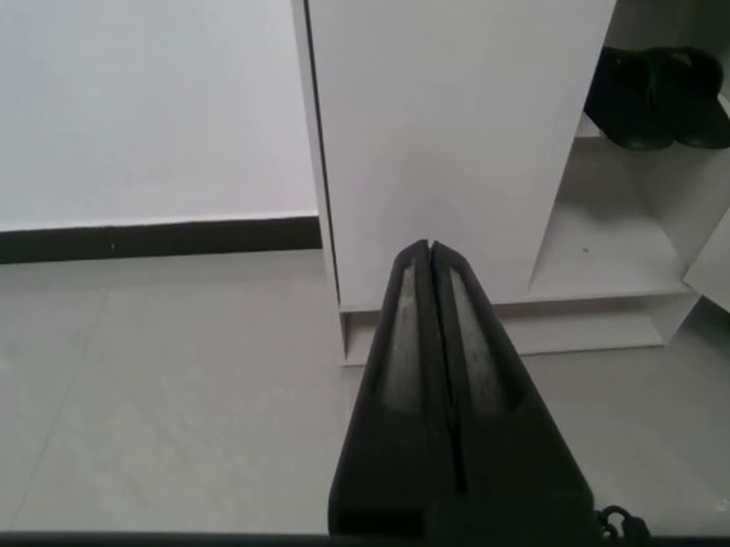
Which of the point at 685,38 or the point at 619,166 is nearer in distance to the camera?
the point at 685,38

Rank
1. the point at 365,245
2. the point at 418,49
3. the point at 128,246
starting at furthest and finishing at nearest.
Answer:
1. the point at 128,246
2. the point at 365,245
3. the point at 418,49

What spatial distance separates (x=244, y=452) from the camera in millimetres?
598

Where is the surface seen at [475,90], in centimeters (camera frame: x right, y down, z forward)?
(8.7, -14.5, 38.7)

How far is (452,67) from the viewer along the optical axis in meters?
0.37

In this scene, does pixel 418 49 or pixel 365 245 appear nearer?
pixel 418 49

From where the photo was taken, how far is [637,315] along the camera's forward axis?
698mm

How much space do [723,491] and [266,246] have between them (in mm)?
692

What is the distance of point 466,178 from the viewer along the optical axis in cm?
44.7

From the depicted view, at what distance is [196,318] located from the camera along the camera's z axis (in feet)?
2.37

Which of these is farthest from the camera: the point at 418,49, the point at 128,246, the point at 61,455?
the point at 128,246

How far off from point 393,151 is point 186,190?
1.345ft

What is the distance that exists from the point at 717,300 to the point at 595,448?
228mm

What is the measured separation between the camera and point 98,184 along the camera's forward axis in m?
0.71

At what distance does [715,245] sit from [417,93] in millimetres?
393

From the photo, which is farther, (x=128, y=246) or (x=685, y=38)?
(x=128, y=246)

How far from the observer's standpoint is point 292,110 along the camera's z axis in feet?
2.11

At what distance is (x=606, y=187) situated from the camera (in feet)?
2.26

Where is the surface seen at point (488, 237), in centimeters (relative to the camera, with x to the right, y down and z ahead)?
(12.7, -3.7, 50.2)

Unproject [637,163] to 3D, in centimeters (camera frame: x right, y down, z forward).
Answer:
(38.7, -15.7, 68.2)

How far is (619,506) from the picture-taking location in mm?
548

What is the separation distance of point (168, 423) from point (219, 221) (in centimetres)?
29.6

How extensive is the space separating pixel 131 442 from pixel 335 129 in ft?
1.52
